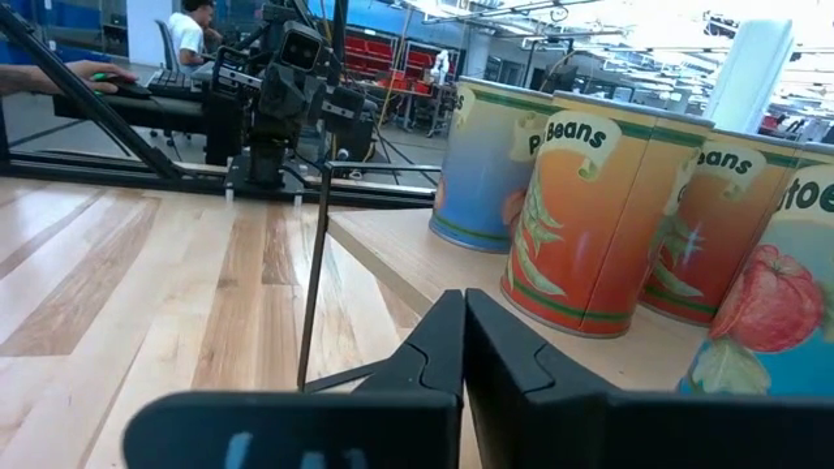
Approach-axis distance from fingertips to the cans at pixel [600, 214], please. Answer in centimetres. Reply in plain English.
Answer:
The cans at pixel [600, 214] lies ahead of the gripper tips, along the gripper axis, by 6.7 centimeters.
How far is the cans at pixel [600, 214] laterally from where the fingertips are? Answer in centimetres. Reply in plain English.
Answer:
Centering the tool tip on the cans at pixel [600, 214] calls for a sideways translation of 6.0 centimeters to the right.
